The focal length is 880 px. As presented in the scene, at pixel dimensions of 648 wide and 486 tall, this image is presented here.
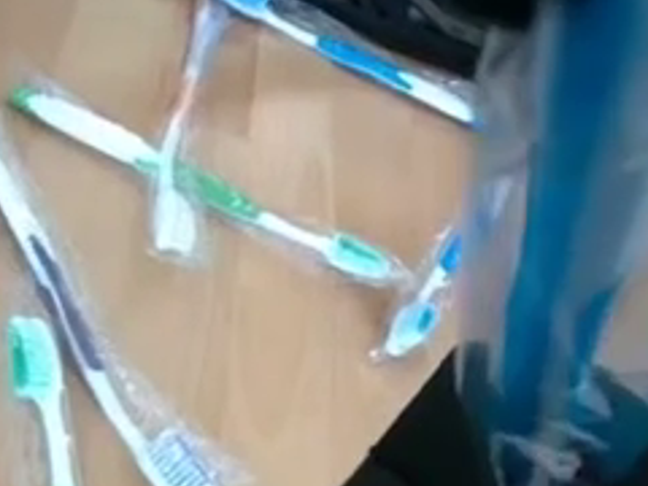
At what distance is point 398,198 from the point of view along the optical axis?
1.525 ft

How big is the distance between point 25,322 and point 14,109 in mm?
112

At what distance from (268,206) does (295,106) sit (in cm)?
7.4

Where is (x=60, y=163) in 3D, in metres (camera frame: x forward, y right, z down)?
(0.396, -0.112, -0.035)

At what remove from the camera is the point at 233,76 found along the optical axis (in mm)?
469

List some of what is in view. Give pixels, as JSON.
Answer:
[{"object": "wrapped blue toothbrush", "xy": [581, 109]}]

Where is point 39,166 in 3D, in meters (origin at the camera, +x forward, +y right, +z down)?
(0.391, -0.119, -0.033)

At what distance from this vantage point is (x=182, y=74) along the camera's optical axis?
0.46m

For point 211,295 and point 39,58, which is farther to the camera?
point 39,58

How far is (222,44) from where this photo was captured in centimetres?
48.2

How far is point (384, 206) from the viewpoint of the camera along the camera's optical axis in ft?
1.50

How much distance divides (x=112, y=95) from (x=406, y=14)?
0.19 meters

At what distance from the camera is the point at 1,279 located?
35.4 centimetres

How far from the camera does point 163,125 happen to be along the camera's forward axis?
432 millimetres

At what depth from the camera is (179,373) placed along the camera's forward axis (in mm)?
358

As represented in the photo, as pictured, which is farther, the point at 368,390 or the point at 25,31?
the point at 25,31

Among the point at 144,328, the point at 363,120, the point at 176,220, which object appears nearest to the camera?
the point at 144,328

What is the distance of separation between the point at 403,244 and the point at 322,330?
76mm
